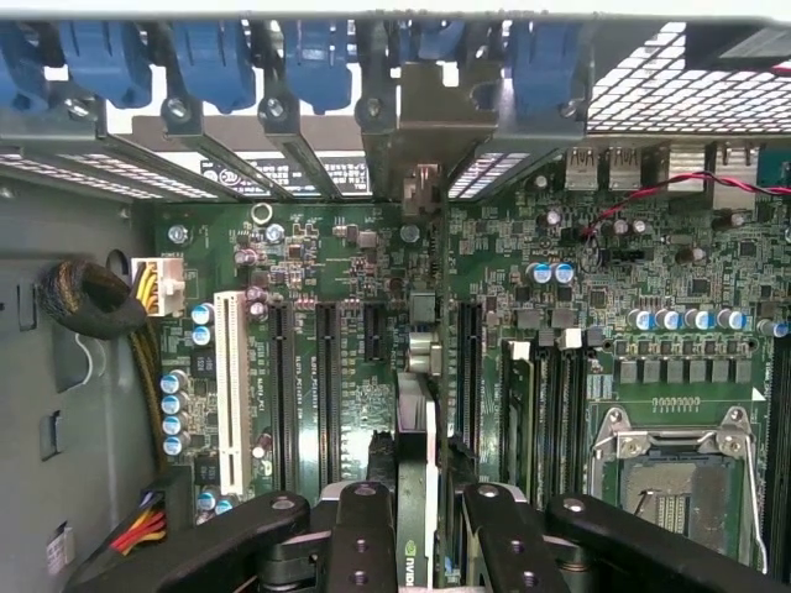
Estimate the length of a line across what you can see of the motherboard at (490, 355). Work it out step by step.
True span ~ 27.8 cm
Opposite edges: (160, 325), (775, 382)
Span in the image = sqrt((775 - 160)**2 + (382 - 325)**2) = 618 px
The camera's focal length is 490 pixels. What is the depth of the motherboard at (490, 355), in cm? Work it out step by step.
Distance from the camera = focal length * true span / span in the image = 490 * 27.8 / 618 = 22.0 cm
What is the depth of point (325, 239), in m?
0.211
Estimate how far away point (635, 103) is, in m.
0.140
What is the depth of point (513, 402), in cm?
21.6
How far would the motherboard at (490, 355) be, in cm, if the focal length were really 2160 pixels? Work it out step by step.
Distance from the camera = focal length * true span / span in the image = 2160 * 27.8 / 618 = 97.2 cm
